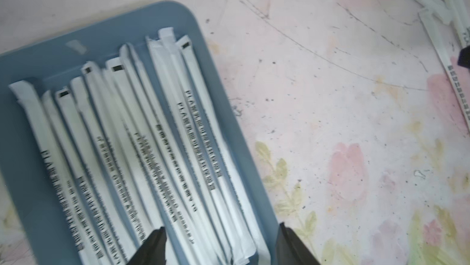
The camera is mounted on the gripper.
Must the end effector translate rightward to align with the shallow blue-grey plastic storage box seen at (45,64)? no
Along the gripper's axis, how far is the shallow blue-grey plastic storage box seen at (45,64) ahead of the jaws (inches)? 4.7 inches
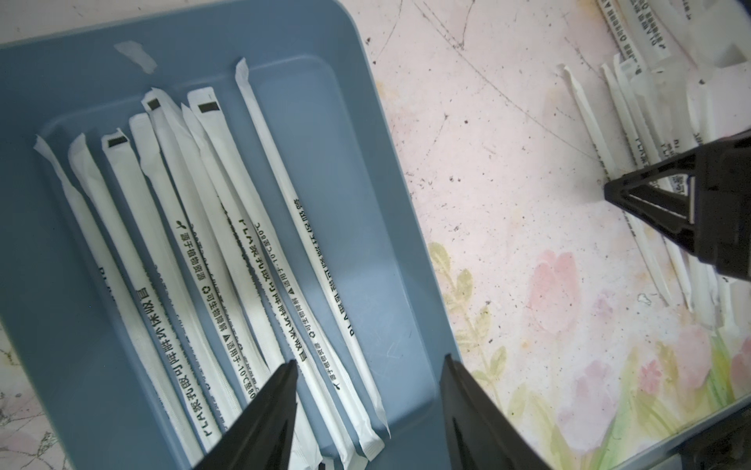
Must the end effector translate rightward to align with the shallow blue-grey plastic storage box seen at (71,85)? no
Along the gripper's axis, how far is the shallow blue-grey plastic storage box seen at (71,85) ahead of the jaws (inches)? 3.2 inches
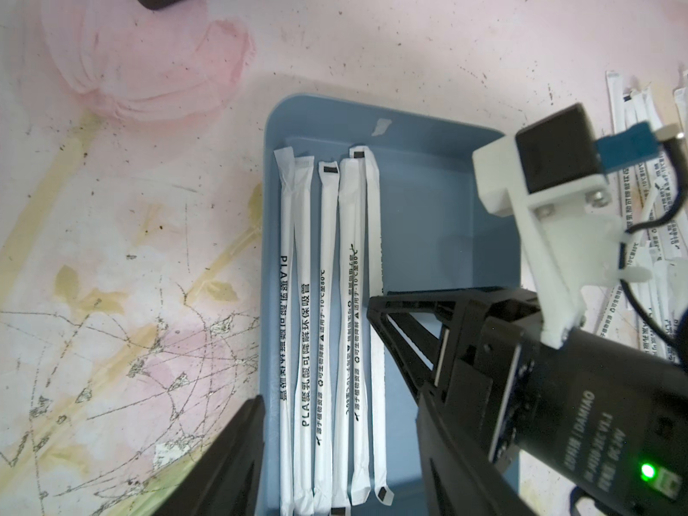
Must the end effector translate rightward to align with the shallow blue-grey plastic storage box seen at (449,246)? yes
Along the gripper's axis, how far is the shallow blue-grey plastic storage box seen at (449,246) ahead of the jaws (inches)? 6.0 inches
